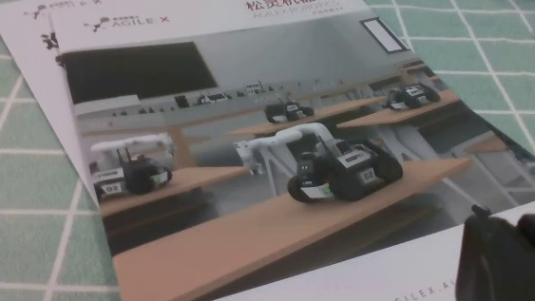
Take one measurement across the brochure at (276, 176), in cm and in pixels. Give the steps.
Actual size ≈ 24.0 cm
Edge pixels: (100, 204), (509, 139)
Apparent size = √((509 - 100)² + (204 - 139)²) = 414 px
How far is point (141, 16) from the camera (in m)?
0.44
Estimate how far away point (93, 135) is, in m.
0.33
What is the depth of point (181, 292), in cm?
25.6
